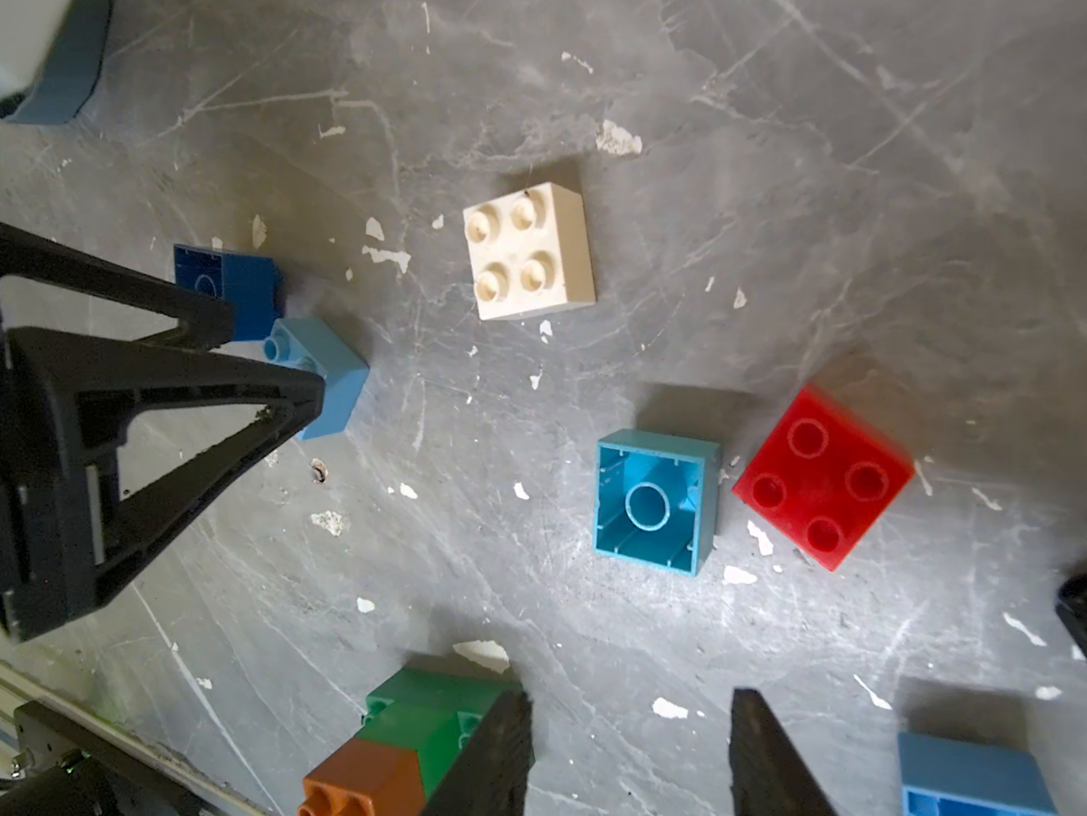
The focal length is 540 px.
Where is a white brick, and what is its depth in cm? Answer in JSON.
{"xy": [524, 230], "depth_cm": 15.4}
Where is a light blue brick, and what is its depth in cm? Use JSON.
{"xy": [301, 343], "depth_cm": 20.2}
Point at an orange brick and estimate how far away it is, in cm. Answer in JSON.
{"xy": [365, 796], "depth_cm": 16.5}
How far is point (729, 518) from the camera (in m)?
0.166
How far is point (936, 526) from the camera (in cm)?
14.4
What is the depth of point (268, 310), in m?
0.222
